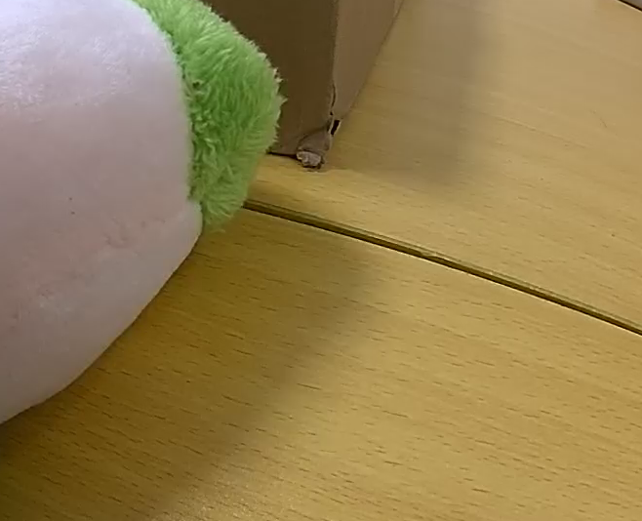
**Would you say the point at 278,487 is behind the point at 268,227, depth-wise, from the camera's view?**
no

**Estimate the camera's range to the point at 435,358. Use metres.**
about 0.144 meters

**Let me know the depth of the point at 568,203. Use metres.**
about 0.194 meters

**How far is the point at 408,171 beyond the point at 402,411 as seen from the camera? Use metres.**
about 0.063 meters

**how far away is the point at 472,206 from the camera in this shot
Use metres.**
about 0.187 meters

